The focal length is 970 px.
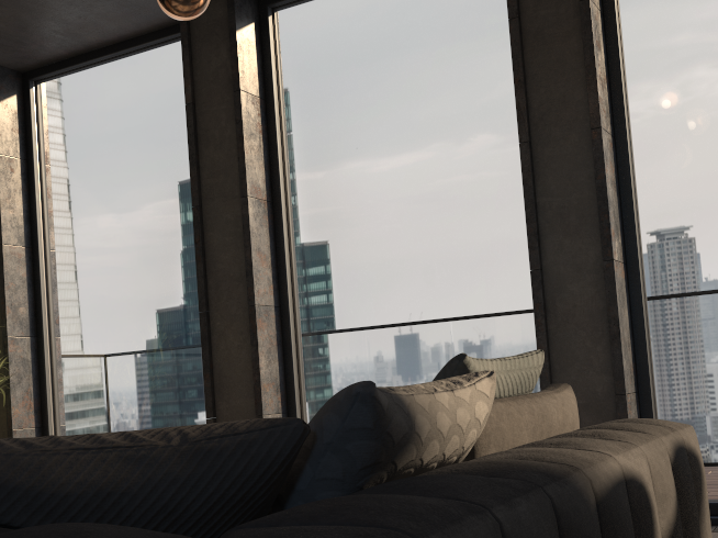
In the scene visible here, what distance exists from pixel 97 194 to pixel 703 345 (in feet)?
12.4

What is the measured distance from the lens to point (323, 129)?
549 centimetres

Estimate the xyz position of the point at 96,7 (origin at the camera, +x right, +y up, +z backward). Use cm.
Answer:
(-152, 151, -562)

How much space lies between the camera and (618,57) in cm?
474

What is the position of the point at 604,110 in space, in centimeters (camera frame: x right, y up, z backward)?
(112, 72, -458)

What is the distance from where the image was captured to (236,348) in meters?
5.33

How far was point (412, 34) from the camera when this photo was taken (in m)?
5.29

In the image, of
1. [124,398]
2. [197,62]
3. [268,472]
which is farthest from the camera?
[124,398]

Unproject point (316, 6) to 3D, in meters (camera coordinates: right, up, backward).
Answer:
(-0.24, 1.48, -5.57)

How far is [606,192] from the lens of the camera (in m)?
4.46

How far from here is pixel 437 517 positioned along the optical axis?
3.36 feet

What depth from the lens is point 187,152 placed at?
5.92m

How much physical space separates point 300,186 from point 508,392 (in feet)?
11.4

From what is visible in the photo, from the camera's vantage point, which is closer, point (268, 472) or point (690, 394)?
point (268, 472)

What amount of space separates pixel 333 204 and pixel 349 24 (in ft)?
3.26

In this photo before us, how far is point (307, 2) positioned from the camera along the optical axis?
18.4 feet

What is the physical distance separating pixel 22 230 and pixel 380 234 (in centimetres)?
258

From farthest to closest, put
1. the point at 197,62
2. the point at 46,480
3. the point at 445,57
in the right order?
the point at 197,62, the point at 445,57, the point at 46,480

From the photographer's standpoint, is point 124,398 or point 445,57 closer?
point 445,57

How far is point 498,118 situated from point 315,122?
1072mm

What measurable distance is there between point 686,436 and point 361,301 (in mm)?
3120

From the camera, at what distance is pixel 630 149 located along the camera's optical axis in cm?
472

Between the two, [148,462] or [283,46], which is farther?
[283,46]
